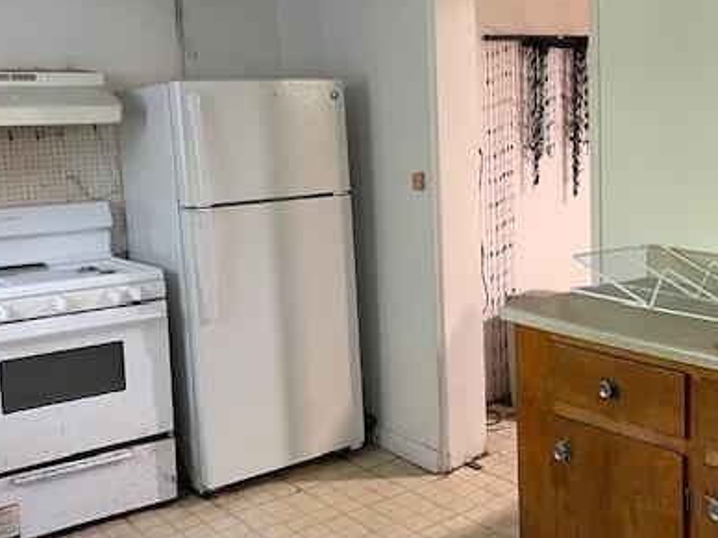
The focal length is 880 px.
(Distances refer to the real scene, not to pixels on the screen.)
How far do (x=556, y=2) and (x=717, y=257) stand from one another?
2.36 metres

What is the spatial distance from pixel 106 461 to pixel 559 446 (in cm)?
186

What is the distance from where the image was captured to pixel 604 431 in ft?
6.85

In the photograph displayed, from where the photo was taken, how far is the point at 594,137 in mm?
2693

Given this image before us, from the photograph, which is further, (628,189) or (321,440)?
(321,440)

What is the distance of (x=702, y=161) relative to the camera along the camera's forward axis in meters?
2.38

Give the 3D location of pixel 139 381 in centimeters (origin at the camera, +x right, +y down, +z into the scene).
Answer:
(-81, 42, 344)

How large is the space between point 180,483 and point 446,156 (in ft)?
5.62

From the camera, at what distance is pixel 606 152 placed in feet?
8.74

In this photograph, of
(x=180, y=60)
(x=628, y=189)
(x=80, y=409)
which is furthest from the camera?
(x=180, y=60)

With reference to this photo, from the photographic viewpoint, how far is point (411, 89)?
11.4ft

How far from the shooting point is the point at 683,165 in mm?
2434

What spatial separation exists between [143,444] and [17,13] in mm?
1768

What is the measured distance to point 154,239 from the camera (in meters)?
3.67

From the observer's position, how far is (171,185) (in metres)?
3.44

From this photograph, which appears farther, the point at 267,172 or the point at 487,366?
the point at 487,366

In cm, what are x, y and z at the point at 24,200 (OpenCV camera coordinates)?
(-133, -28, 370)

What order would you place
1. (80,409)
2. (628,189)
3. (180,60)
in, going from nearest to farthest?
(628,189)
(80,409)
(180,60)

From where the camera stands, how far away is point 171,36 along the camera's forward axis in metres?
3.97

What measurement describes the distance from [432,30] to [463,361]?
4.37 feet

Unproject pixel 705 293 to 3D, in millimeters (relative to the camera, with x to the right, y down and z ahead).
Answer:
(924, 65, 2278)

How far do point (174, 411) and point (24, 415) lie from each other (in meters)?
0.64
